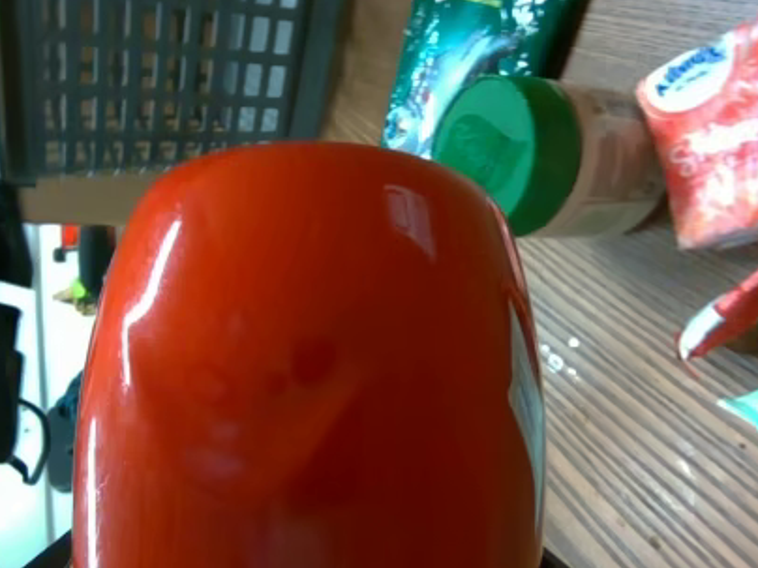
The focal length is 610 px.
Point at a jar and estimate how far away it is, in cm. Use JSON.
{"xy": [541, 137], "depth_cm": 22.6}
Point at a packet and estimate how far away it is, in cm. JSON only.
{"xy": [749, 105], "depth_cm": 20.8}
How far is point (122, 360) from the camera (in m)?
0.071
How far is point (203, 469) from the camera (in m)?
0.065
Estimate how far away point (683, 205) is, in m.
0.232
